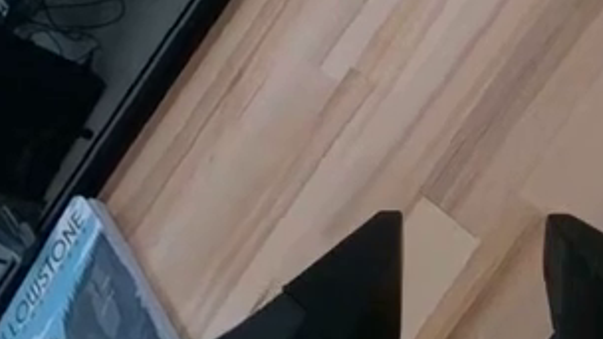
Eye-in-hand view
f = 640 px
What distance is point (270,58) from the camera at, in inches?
It's about 16.8in away.
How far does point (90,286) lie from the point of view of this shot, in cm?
Around 46.1cm.
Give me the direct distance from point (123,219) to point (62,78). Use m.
Roughly 2.198m in a straight line.
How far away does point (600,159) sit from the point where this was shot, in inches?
It's about 9.6in away.
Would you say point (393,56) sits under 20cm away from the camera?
no
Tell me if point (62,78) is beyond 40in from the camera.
yes
